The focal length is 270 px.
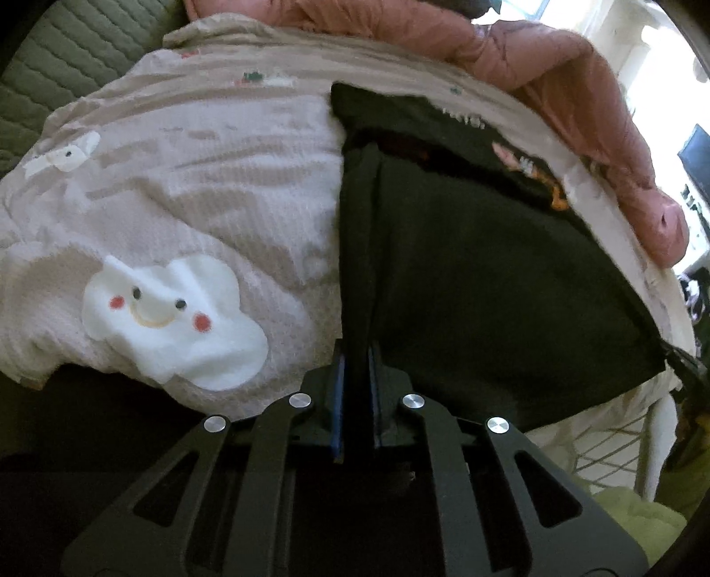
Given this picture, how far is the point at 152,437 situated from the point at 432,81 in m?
0.688

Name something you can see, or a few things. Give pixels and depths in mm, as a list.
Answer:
- black T-shirt (489, 274): 175 mm

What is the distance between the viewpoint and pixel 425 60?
1.574ft

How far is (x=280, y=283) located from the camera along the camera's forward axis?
0.439ft

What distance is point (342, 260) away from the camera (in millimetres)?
146

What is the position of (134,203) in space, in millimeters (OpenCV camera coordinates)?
(-145, -53, 132)

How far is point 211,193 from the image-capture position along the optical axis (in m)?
0.143

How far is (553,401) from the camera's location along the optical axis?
0.144 meters

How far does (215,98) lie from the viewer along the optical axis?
0.248 metres

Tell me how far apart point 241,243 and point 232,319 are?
4.2 centimetres

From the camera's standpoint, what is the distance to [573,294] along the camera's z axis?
19.6cm

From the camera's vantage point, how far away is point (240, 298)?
0.123m

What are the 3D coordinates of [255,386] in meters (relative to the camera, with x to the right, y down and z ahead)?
(-0.044, 0.046, 0.109)

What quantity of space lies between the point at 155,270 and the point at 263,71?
0.375 meters

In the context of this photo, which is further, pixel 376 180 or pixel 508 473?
pixel 376 180

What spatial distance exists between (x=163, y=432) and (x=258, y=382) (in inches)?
2.17

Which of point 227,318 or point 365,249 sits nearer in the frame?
point 227,318

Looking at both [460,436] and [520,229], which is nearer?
[460,436]
